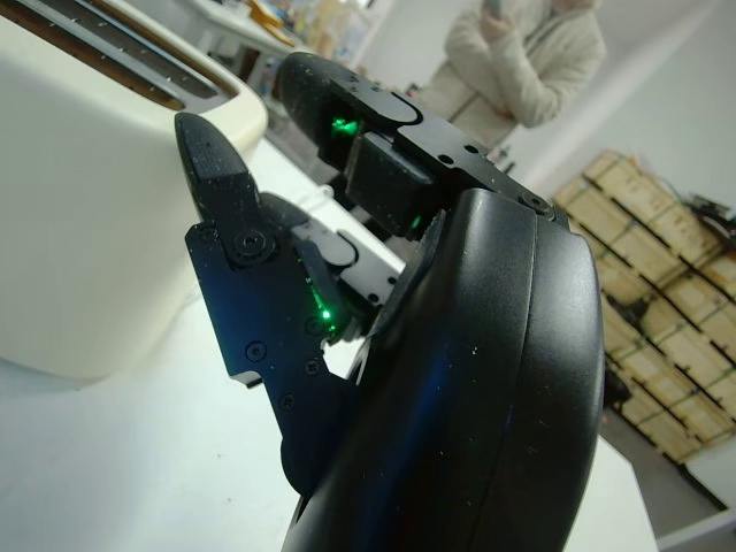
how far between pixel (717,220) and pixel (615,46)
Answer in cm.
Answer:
Around 133.7 cm, point to point.
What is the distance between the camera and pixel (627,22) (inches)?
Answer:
Estimated at 90.0 in.
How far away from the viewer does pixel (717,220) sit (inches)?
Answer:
It's 81.4 in away.
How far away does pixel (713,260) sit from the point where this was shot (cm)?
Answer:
I'd estimate 214.6 cm.
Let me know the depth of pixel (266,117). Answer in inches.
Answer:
Somewhere near 7.6 in.
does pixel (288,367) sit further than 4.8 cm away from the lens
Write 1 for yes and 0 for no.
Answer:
1
